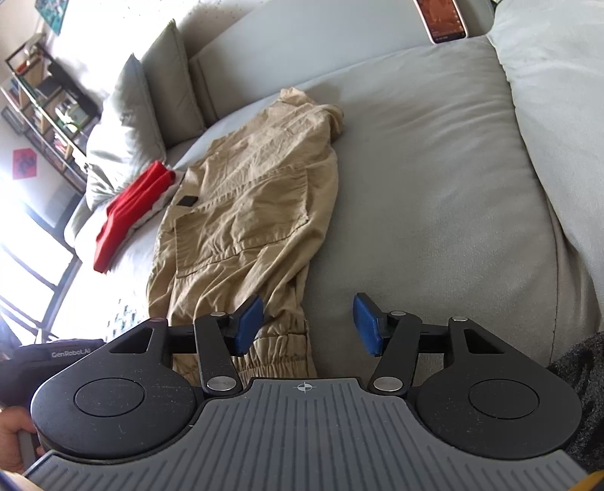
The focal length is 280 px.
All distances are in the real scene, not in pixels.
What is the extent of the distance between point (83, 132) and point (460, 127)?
2.210m

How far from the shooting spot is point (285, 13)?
521mm

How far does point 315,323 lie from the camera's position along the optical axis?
0.172 metres

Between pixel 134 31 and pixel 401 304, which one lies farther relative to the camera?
pixel 134 31

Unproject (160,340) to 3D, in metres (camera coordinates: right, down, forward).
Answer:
(-0.042, 0.027, 0.068)

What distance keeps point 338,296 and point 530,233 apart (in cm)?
13.1

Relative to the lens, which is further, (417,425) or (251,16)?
(251,16)

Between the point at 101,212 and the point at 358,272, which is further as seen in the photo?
the point at 101,212

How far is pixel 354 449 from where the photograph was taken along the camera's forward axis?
3.9 centimetres

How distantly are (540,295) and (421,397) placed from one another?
4.57 inches

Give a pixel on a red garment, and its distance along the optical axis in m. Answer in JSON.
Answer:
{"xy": [128, 211], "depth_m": 0.471}

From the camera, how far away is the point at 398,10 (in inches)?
15.86

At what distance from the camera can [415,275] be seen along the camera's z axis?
0.159 m

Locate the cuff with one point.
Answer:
(275, 355)

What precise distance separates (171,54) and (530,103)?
100.9 cm

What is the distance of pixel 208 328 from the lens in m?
0.079

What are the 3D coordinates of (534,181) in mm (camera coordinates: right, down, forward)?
(161, -43, 150)

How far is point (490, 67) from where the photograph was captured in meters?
0.252

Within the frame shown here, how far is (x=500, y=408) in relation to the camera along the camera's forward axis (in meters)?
0.042
